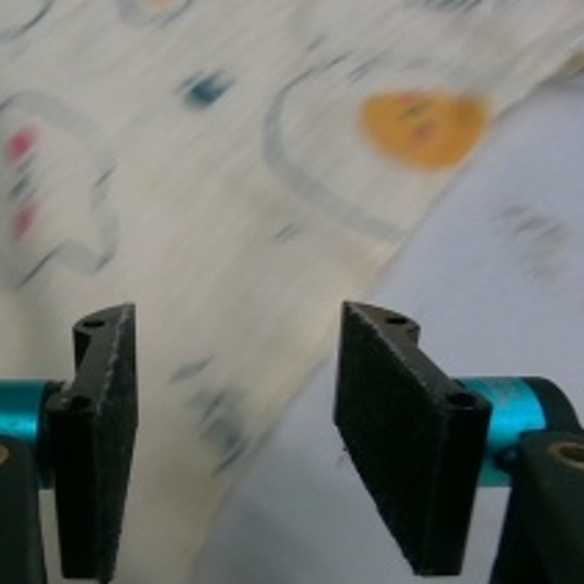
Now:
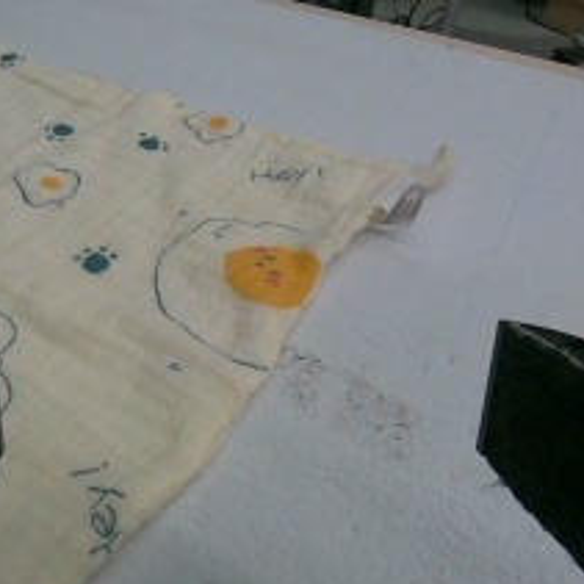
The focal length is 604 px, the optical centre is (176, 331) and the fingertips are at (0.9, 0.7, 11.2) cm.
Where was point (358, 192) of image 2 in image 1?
[553, 28]
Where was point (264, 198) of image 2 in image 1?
[424, 29]
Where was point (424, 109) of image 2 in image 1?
out of view
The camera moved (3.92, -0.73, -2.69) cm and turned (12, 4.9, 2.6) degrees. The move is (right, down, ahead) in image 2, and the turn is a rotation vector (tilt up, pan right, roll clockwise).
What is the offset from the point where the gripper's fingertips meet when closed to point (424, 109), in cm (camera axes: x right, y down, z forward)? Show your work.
Match in image 1: out of view, so can't triangulate
Estimated depth: about 31.3 cm
Right of the camera: about 13.0 cm
Down from the camera: about -11.6 cm
From the fingertips = (right, down, depth) - fingertips = (13.0, -11.6, 31.3) - (0.9, 0.7, 11.2) = (12.1, -12.3, 20.1) cm
If I closed now, would that point be between the fingertips? no
